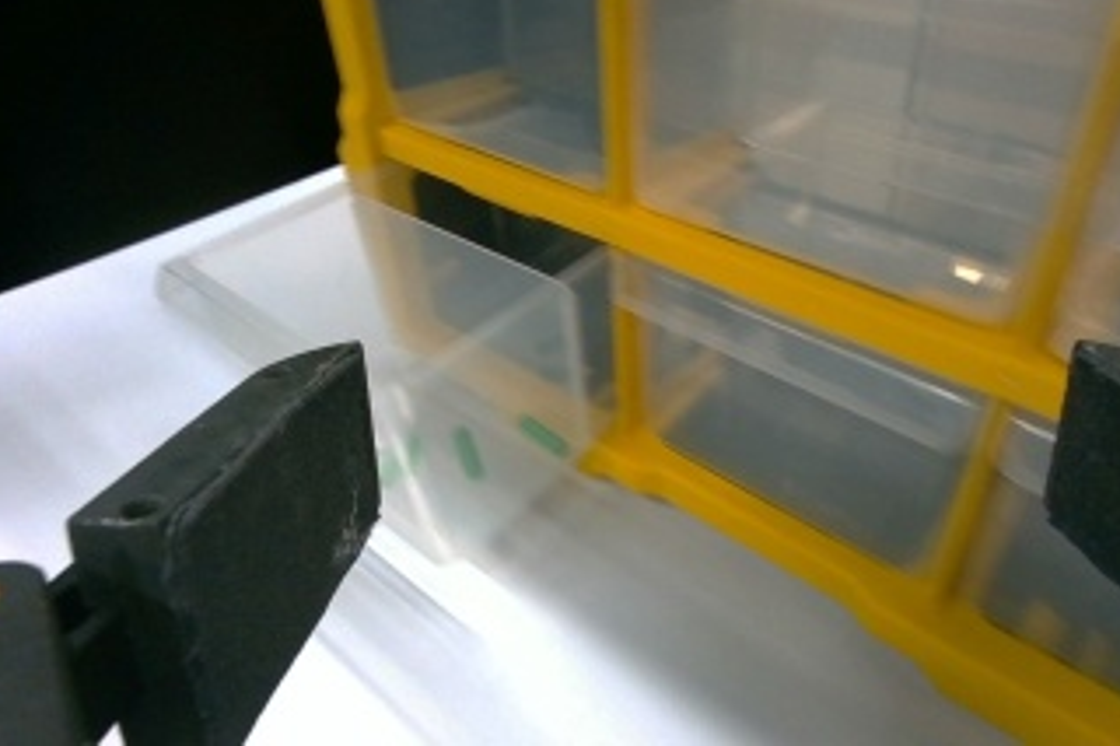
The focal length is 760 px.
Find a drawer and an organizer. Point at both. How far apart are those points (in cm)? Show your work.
Drawer: at (799, 415), depth: about 23.4 cm
Organizer: at (932, 141), depth: about 17.1 cm
Offset across the image: about 7.1 cm
Depth offset = 23.4 - 17.1 = 6.3 cm
Straight-line distance = sqrt(offset across the image^2 + depth offset^2) = sqrt(7.1^2 + 6.3^2) = 9.5 cm
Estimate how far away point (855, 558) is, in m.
0.243
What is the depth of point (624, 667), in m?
0.240
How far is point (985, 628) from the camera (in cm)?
22.1
